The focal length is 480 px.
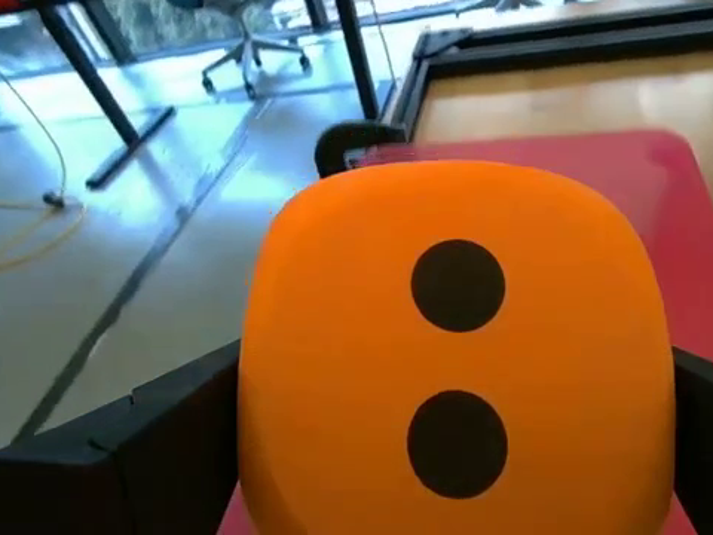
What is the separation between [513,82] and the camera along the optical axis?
44.8 centimetres

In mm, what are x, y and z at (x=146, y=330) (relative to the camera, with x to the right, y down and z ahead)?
(-697, 211, 1655)

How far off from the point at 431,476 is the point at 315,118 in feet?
7.981

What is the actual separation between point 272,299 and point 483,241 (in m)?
0.039

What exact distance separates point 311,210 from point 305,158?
2.114 m

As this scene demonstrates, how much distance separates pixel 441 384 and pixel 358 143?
32.3 cm

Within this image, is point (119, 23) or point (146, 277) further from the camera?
point (119, 23)

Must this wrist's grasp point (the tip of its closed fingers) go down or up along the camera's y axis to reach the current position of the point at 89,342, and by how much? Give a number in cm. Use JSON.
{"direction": "down", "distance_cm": 23.4}

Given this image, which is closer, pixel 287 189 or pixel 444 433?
pixel 444 433

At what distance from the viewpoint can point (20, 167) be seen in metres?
2.820

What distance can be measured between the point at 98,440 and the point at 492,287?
6.3 cm

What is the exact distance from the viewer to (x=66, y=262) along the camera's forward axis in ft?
6.790

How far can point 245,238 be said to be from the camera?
1.857m

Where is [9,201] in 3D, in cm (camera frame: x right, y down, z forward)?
(-173.6, -33.1, 254.6)

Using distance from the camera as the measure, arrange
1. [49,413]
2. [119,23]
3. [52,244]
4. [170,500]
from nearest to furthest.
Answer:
1. [170,500]
2. [49,413]
3. [52,244]
4. [119,23]

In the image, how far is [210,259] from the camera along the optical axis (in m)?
1.829

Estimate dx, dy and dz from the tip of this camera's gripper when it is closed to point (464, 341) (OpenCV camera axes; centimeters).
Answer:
(0.0, -0.8, -2.6)

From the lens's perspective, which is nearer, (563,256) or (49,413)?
(563,256)

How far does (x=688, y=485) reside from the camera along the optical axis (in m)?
0.080

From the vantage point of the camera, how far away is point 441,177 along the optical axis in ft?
0.288

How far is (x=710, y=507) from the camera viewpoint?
7.5 cm

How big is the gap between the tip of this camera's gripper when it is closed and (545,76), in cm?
41.9

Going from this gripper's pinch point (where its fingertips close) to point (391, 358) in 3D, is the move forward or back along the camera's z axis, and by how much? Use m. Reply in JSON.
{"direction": "back", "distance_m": 0.026}

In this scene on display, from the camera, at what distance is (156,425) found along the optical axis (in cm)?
6.9

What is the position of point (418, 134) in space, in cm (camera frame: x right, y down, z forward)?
(5.5, -11.7, 42.3)

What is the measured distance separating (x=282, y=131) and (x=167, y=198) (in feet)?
2.034

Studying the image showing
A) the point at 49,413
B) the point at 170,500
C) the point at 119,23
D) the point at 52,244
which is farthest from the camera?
the point at 119,23
